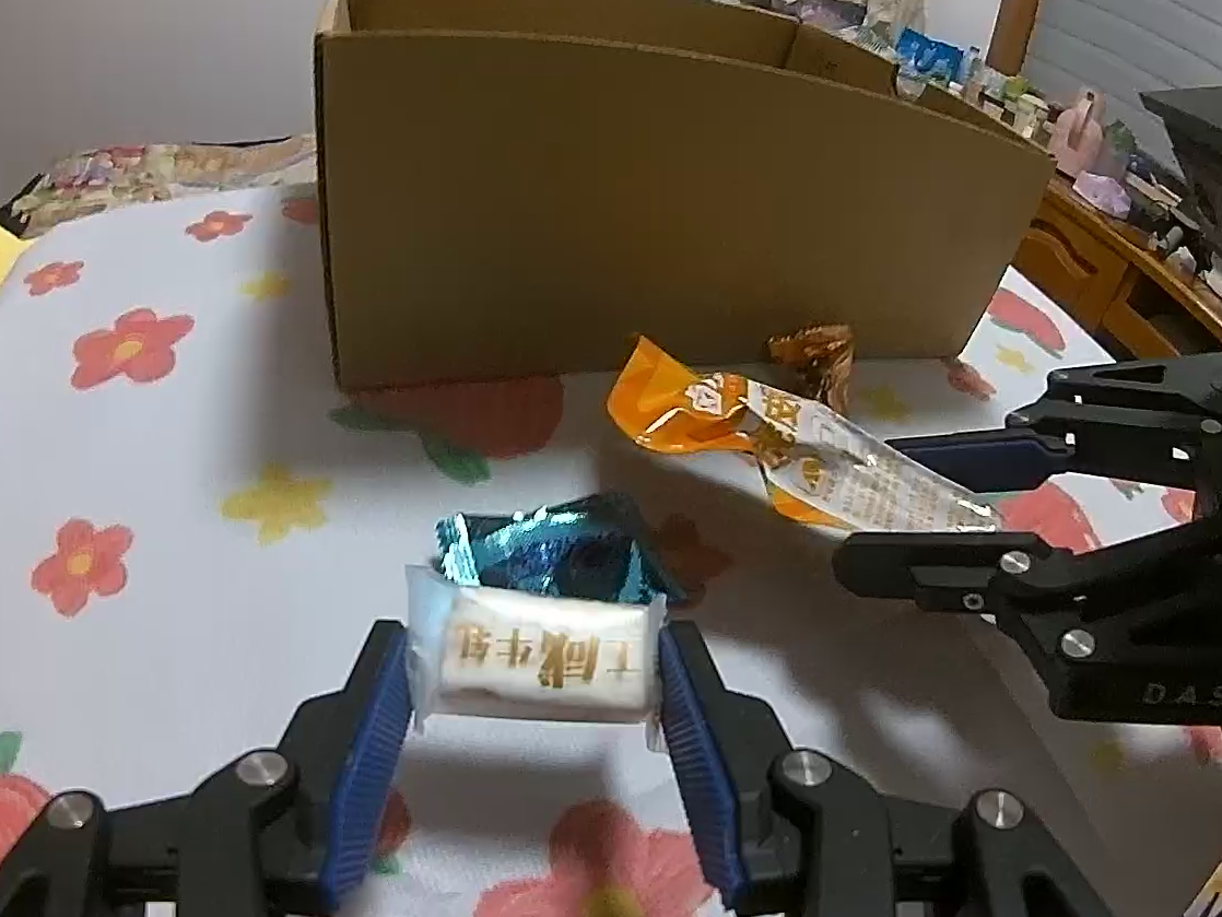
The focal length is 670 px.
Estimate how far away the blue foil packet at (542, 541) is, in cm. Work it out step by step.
True size ≈ 5.6 cm
Endpoints: (435, 532), (650, 551)
Apparent size = sqrt((650 - 435)^2 + (551 - 532)^2) = 216 px
Depth = focal length * true size / apparent size = 670 * 5.6 / 216 = 17.4 cm
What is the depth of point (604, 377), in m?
0.245
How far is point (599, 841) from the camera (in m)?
0.132
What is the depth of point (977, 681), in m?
0.167
